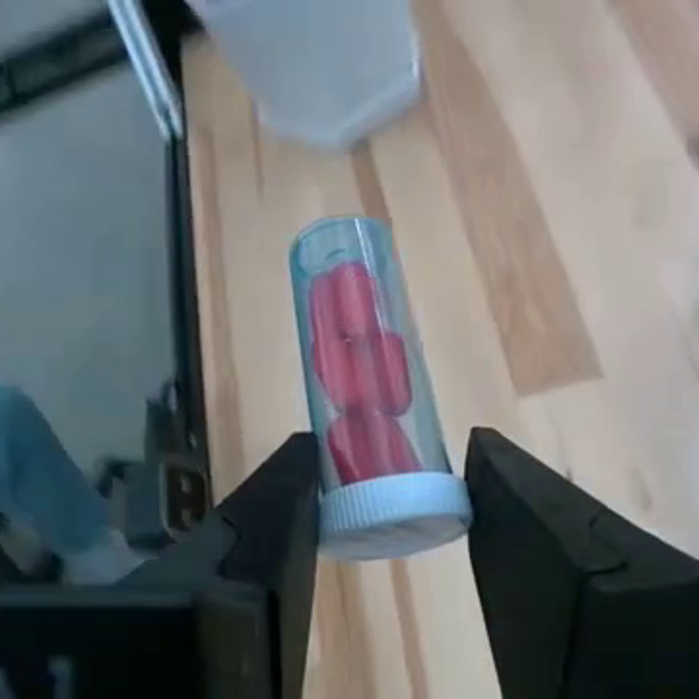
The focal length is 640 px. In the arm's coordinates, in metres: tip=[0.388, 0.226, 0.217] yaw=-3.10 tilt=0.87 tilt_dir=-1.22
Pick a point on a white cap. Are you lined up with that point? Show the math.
White cap: pixel (395, 515)
Going straight down, the gripper lands at: (383, 459)
Offset right in the picture ≈ 0.005 m
Offset up in the picture ≈ -0.011 m
Picture right, in the arm's axes = (cos(yaw), sin(yaw)) = (cos(-3.10), sin(-3.10)) = (-0.999, -0.042)
Picture up, in the arm's axes = (-sin(yaw), cos(yaw)) = (0.042, -0.999)
Move = offset right * picture right + offset up * picture up = 0.005 * (-0.999, -0.042) + (-0.011) * (0.042, -0.999) = (-0.005, 0.011) m
Target = tip + move = (0.388, 0.226) + (-0.005, 0.011) = (0.383, 0.237) m
Distance to move = sqrt((-0.005)^2 + 0.011^2) = 0.012 m
Lined up (within 0.02 m)? 0.012 < 0.02, so yes
